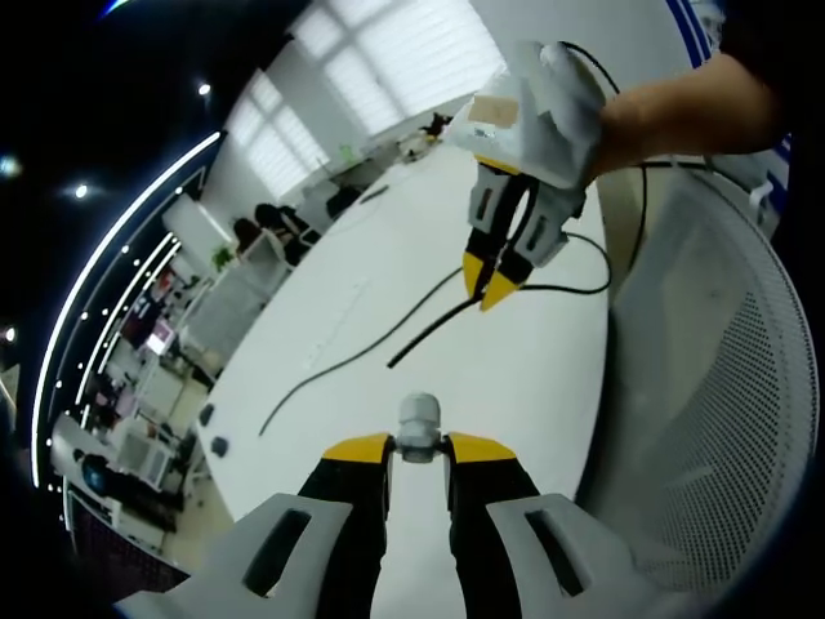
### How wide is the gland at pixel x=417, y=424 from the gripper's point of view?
Around 1.8 centimetres, I'd say.

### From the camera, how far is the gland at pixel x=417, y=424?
The depth is 11.0 centimetres.

